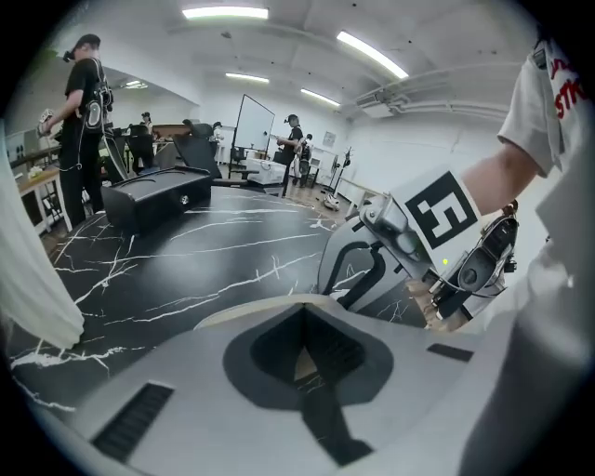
(1) How far is the spot at pixel (229, 225) from the spot at pixel (361, 175)? Answer in meters.
Solution: approximately 4.63 m
(2) How much is the distance from the spot at pixel (297, 122) to the spot at pixel (273, 189)? Answer in meters.
Solution: approximately 1.94 m
(3) Work out which of the spot at pixel (361, 175) and the spot at pixel (229, 225) is closer to the camera.
Solution: the spot at pixel (229, 225)
(4) From where this photo was taken, how far away is the spot at pixel (337, 122)? Answer in meters.
Solution: approximately 4.40 m
